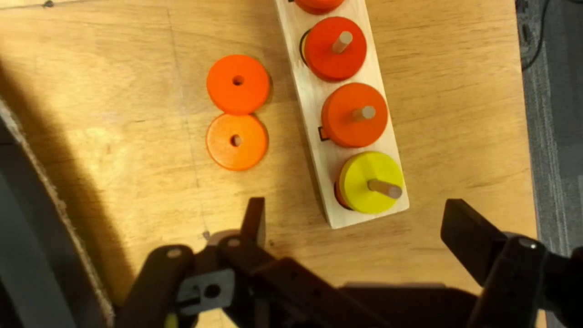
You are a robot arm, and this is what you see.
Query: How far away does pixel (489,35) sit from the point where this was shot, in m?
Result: 0.228 m.
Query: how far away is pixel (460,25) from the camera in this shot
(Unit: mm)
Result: 225 mm.
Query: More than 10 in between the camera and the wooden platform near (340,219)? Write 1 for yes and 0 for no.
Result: 0
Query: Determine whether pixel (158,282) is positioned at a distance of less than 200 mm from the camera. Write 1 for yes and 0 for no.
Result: 1
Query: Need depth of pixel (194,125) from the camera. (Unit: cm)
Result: 21.2 cm.
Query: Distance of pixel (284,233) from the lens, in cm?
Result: 22.2 cm.
